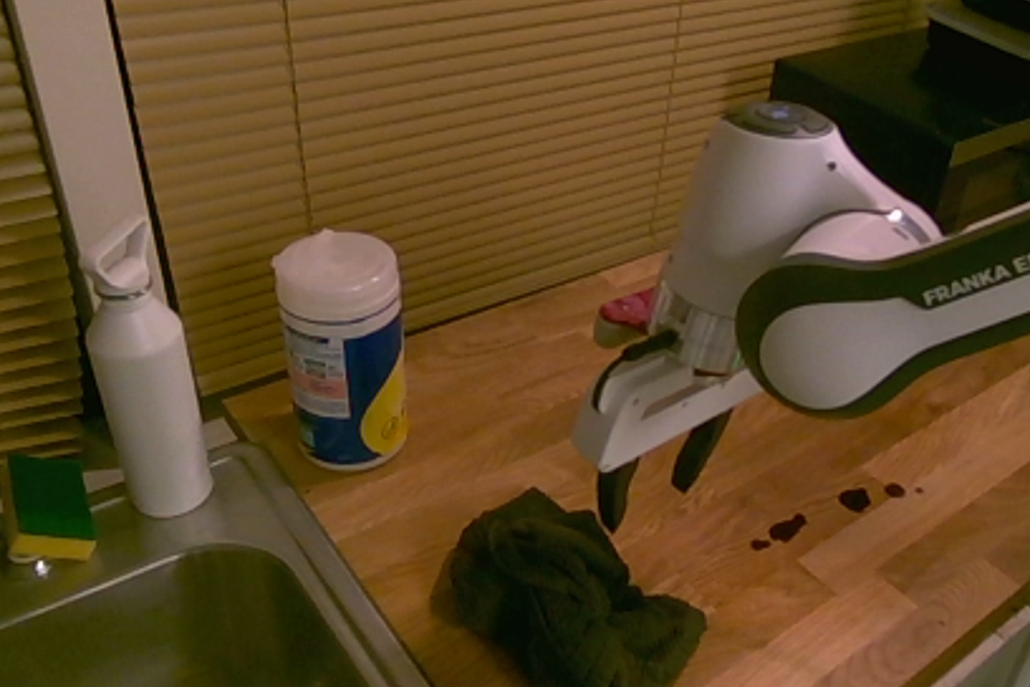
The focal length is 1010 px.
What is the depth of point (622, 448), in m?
0.701
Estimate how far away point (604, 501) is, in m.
0.787
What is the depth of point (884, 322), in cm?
53.9
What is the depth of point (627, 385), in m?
0.676
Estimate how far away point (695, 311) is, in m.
0.678
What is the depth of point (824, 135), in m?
0.624
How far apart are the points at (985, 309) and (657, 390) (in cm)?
24.0
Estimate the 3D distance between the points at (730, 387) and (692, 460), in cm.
9.6
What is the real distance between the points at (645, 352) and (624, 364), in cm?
1.6
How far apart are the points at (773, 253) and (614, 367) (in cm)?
12.8
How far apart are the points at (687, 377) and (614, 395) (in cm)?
6.1
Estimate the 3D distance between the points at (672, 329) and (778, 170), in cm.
14.0
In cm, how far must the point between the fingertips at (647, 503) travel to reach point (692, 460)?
5.2
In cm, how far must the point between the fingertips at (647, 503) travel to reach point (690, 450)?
5.6
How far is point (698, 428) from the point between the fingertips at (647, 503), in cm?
7.6
